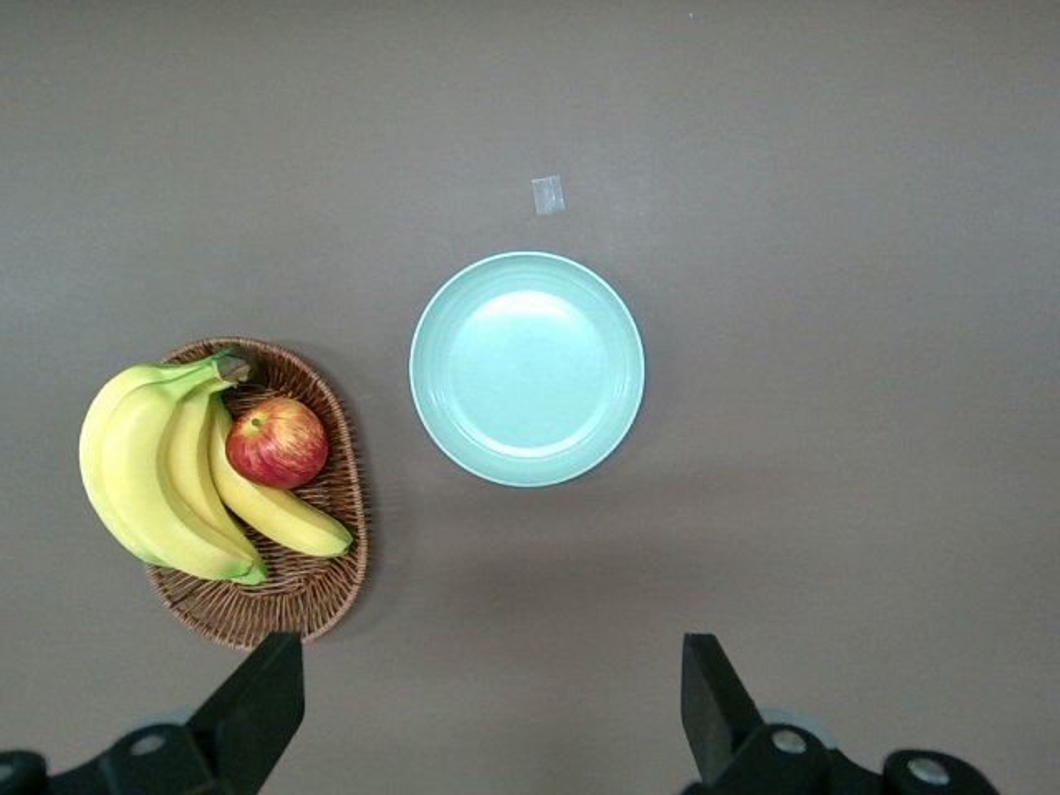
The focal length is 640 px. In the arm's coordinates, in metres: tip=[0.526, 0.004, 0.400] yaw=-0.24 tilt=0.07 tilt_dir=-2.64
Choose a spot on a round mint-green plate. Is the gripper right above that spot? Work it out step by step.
Round mint-green plate: at (527, 351)
Where the gripper would land: (547, 413)
Gap right in the picture ~ -0.016 m
Gap up in the picture ~ 0.054 m
Picture right, in the arm's axes = (cos(yaw), sin(yaw)) = (cos(-0.24), sin(-0.24)) = (0.971, -0.238)
Picture up, in the arm's axes = (-sin(yaw), cos(yaw)) = (0.238, 0.971)
Move = gap right * picture right + gap up * picture up = -0.016 * (0.971, -0.238) + 0.054 * (0.238, 0.971) = (-0.003, 0.056) m
Target = tip + move = (0.526, 0.004) + (-0.003, 0.056) = (0.523, 0.060) m
Distance to move = sqrt((-0.003)**2 + 0.056**2) = 0.056 m
Lined up (within 0.02 m)? 0.056 >= 0.02, so no
